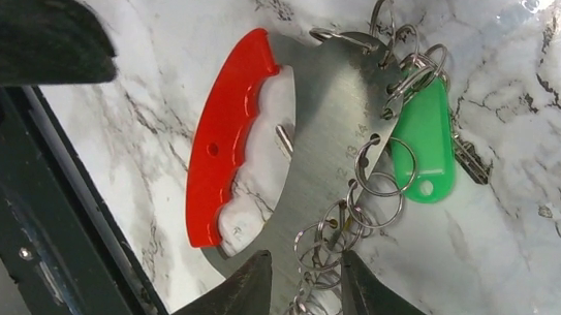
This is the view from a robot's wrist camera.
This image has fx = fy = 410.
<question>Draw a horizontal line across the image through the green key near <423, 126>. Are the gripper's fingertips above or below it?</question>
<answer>Below.</answer>
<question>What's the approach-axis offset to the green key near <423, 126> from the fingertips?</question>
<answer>1.3 in.</answer>
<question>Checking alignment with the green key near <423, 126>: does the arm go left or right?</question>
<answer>Right.</answer>
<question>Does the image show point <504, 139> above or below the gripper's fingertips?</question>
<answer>Above.</answer>
